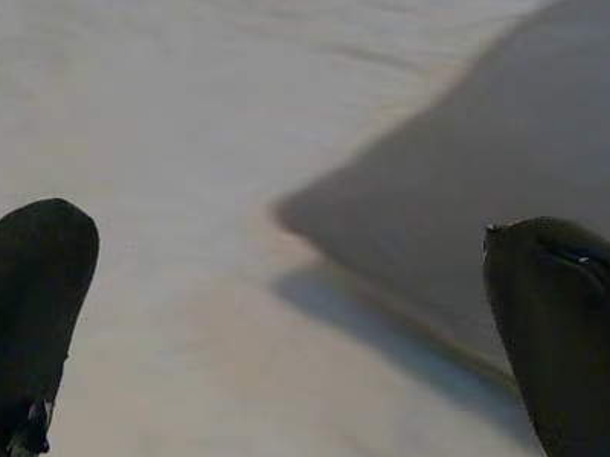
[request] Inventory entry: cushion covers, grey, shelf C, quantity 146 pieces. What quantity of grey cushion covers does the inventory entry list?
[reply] The entry lists 146 pieces.
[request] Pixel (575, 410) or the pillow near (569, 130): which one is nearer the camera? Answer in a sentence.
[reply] I'd say pixel (575, 410).
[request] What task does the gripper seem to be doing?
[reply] It seems to be approaching a cushion-like item, perhaps to pick it up or move it.
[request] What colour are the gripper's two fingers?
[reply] Very dark, nearly black
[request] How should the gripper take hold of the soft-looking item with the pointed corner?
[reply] Close the fingers gently on its corner and lift slowly so that the fabric isn't strained.
